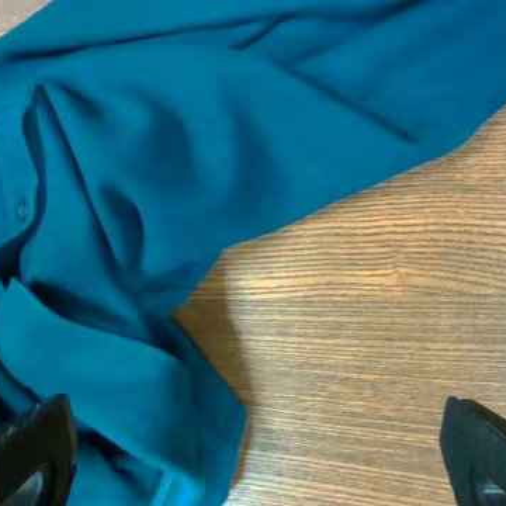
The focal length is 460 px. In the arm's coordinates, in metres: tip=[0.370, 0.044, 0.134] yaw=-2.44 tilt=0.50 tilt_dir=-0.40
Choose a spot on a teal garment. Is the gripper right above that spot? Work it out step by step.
Teal garment: at (162, 124)
Going straight down, the gripper lands at: (336, 322)
Offset right in the picture ≈ -0.085 m
Offset up in the picture ≈ 0.099 m
Picture right, in the arm's axes = (cos(yaw), sin(yaw)) = (cos(-2.44), sin(-2.44)) = (-0.764, -0.645)
Picture up, in the arm's axes = (-sin(yaw), cos(yaw)) = (0.645, -0.764)
Move = offset right · picture right + offset up · picture up = -0.085 · (-0.764, -0.645) + 0.099 · (0.645, -0.764) = (0.129, -0.021) m
New position = tip + move = (0.370, 0.044) + (0.129, -0.021) = (0.499, 0.023) m
Distance to move = √(0.129² + (-0.021)²) = 0.131 m
Lined up (within 0.02 m)? 0.131 ≥ 0.02, so no
